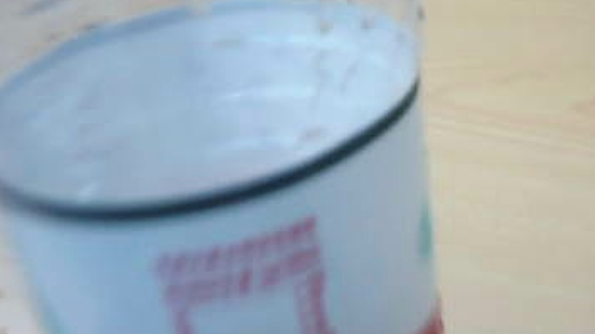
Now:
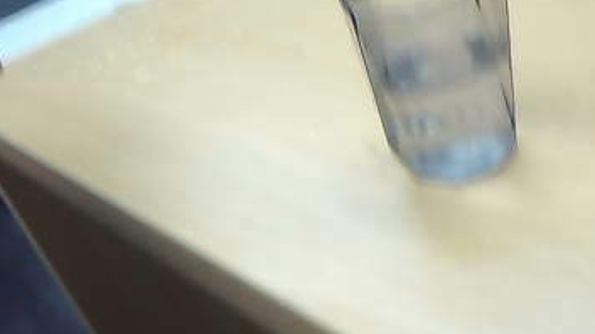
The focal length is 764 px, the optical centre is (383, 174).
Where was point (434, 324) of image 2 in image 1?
out of view
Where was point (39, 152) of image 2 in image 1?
out of view
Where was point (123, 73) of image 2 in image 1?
out of view
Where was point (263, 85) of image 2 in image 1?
out of view
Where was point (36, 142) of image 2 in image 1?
out of view
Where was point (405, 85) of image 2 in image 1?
out of view
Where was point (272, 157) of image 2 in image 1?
out of view
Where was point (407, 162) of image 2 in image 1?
out of view
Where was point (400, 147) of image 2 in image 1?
out of view
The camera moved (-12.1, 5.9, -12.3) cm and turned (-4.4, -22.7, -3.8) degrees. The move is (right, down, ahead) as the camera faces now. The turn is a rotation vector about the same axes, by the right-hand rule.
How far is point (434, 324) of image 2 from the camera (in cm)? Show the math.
Match in image 1: out of view, so can't triangulate
Depth: about 31.5 cm
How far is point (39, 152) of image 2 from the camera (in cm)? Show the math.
Match in image 1: out of view, so can't triangulate
Depth: about 56.3 cm
